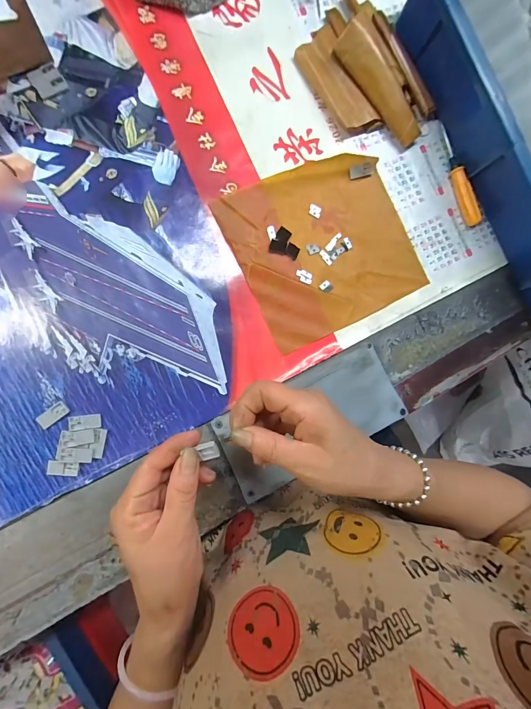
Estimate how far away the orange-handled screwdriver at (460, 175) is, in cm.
38.7
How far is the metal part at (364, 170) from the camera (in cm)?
36.9
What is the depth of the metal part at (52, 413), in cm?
31.4
